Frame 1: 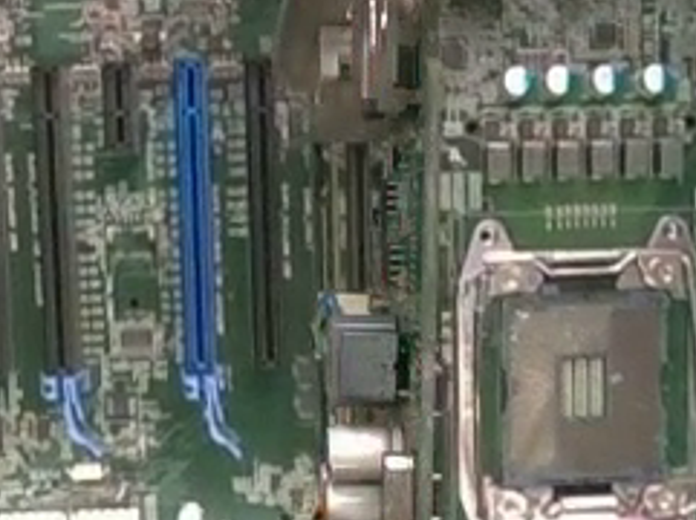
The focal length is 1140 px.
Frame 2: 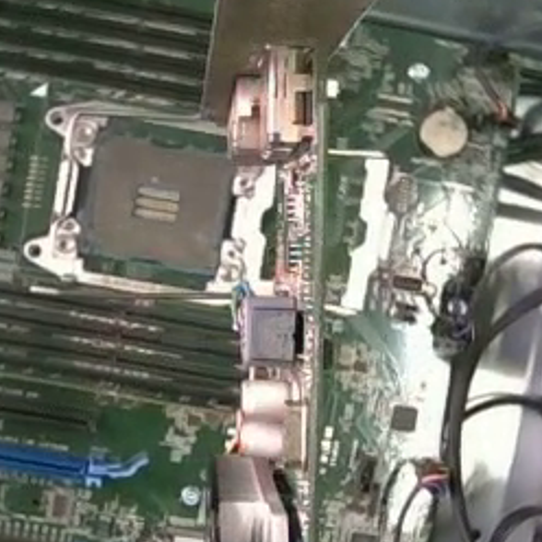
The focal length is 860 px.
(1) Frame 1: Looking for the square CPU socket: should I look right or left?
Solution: right
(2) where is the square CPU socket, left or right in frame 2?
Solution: left
